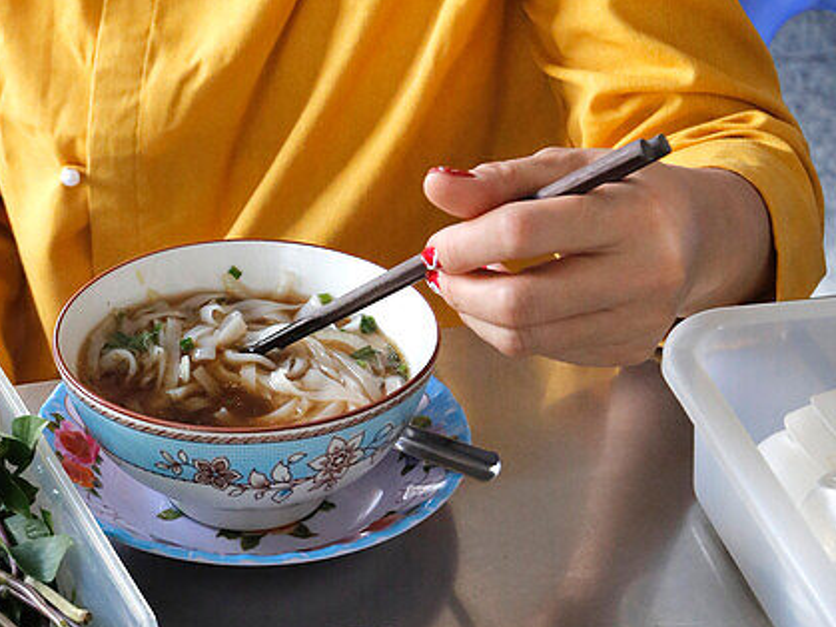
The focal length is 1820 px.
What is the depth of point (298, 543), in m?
1.134
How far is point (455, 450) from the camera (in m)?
1.146
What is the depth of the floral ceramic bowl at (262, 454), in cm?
106.8
